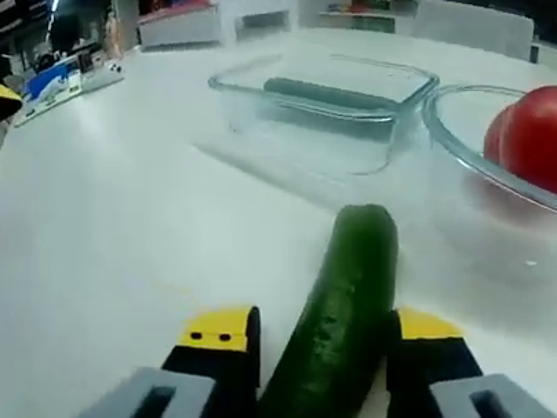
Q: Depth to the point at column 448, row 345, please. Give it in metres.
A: 0.074 metres
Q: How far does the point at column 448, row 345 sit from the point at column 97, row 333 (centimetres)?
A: 16.9 centimetres
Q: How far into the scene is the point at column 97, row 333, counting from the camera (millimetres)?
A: 131 millimetres
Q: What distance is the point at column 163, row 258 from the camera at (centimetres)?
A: 17.2 centimetres
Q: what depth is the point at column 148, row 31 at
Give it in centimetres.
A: 109.1 centimetres
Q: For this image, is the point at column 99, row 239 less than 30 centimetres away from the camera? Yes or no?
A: yes
